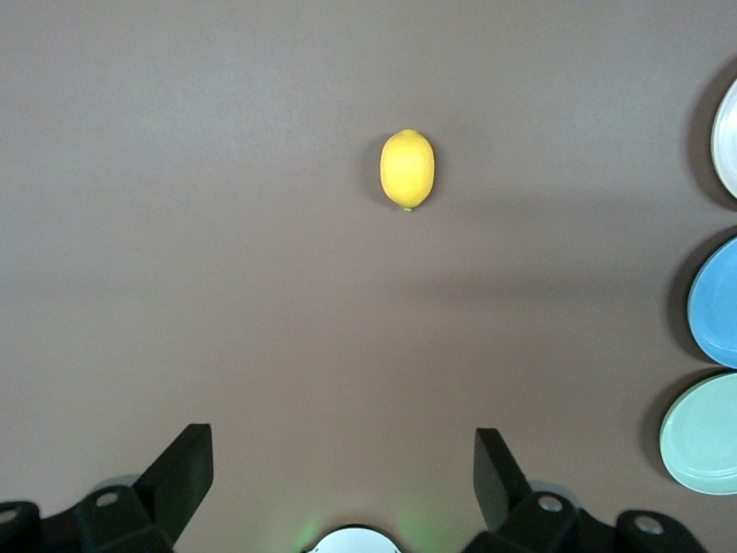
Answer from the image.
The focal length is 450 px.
Please tell me the depth of point 275,116 as seen from the camera.
Answer:
53.6 centimeters
Which sits in front relative to the camera, point 411,512 or point 297,164?
Answer:
point 297,164
Depth estimate for point 651,174, please.
Answer:
54.5 centimeters
Which is the more faraway one, point 445,423 or point 495,204?
Answer:
point 445,423
How far back from the lens is point 415,243?
Answer:
57.5 centimeters
